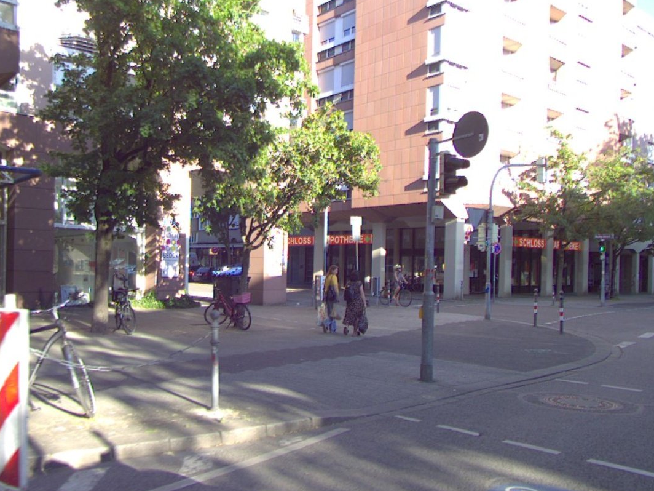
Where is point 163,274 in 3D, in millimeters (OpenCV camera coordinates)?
(-5797, 992, 20947)

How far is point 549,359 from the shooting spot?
11.5 meters

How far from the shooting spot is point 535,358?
11.6m

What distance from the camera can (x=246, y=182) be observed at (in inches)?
496

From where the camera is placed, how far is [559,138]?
3946 centimetres

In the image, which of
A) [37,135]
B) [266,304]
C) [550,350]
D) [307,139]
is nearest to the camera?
[550,350]

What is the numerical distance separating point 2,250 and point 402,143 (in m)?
22.9

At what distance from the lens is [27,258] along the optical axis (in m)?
17.5

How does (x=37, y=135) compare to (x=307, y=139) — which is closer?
(x=307, y=139)

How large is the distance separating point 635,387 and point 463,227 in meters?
25.8

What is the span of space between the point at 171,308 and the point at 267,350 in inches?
367

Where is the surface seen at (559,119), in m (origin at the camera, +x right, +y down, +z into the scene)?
(14.13, -7.55, 41.69)

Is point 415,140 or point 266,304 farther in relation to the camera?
point 415,140

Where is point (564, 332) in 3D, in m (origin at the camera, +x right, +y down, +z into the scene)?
(5.71, 2.08, 16.28)

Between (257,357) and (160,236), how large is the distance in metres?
11.7

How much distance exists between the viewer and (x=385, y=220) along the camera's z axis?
124 ft

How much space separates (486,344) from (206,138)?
698 centimetres

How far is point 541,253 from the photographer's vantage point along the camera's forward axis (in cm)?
4651

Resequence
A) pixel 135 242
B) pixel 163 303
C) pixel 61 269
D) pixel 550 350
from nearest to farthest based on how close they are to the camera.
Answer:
pixel 550 350
pixel 163 303
pixel 135 242
pixel 61 269

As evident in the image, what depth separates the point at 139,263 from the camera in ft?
70.1

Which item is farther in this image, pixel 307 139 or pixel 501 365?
pixel 307 139

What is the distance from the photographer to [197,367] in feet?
29.2

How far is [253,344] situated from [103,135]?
16.6ft
